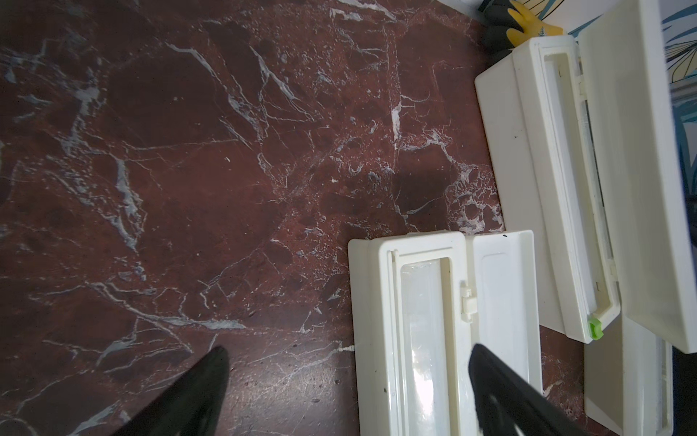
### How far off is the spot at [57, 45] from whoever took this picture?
Somewhere near 177 mm.

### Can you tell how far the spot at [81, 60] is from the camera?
The camera is 182 mm from the spot at [81, 60].

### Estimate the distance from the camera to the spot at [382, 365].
193 mm, roughly.

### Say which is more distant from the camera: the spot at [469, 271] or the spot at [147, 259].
Looks like the spot at [469, 271].

